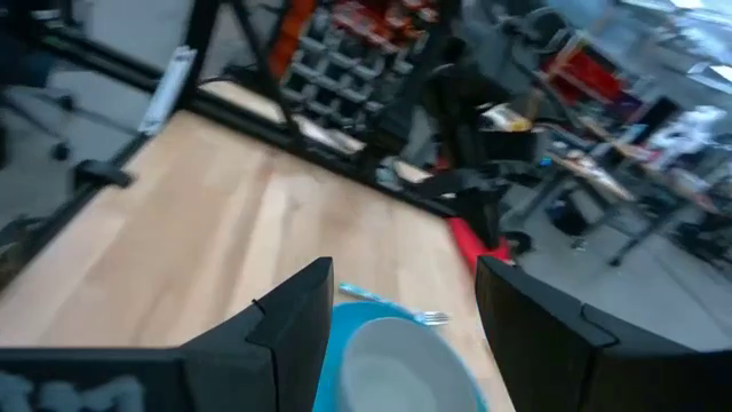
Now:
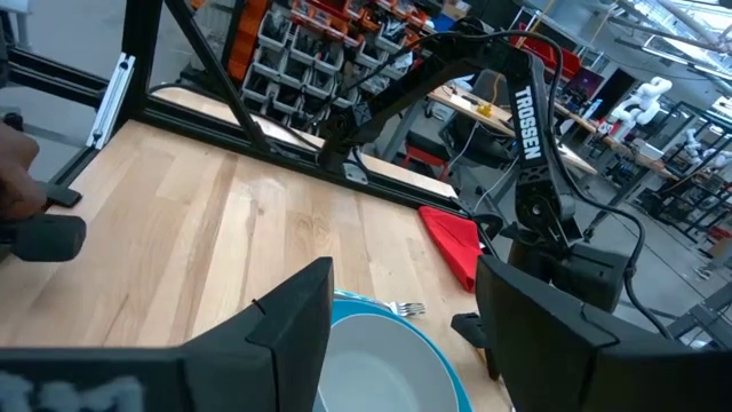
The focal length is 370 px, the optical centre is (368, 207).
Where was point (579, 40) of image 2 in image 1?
[620, 63]
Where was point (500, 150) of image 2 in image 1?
[531, 168]
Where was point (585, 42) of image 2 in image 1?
[626, 66]
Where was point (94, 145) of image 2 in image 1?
[146, 132]
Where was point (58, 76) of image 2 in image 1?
[121, 64]
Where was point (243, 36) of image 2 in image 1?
[285, 36]
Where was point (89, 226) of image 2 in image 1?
[139, 207]
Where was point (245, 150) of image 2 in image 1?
[285, 147]
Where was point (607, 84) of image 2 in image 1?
[652, 109]
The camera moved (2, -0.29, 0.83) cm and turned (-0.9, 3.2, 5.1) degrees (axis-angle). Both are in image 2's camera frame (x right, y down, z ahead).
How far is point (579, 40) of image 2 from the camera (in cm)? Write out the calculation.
In image 1: (620, 63)
Lens distortion: small
Corrected for the turn = (620, 63) rotated by (0.9, -3.2, -5.1) degrees = (579, 41)
Disparity in y = 41 − 40 = 1 px, too small to triangulate
Depth ≈ 472.3 cm
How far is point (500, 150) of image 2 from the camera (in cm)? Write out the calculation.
In image 1: (531, 168)
Lens distortion: small
Corrected for the turn = (531, 168) rotated by (0.9, -3.2, -5.1) degrees = (503, 150)
Disparity in x = 503 − 500 = 3 px, too small to triangulate
Depth ≈ 313.7 cm
